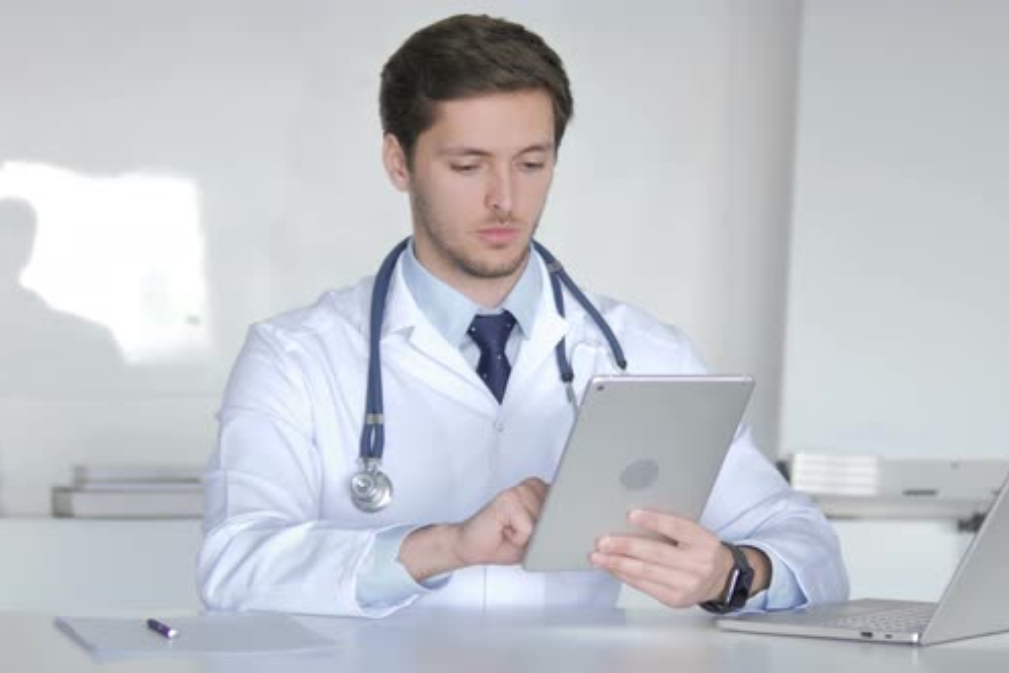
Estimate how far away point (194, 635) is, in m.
2.01
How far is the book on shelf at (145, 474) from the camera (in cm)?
447.7
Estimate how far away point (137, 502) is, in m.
4.40
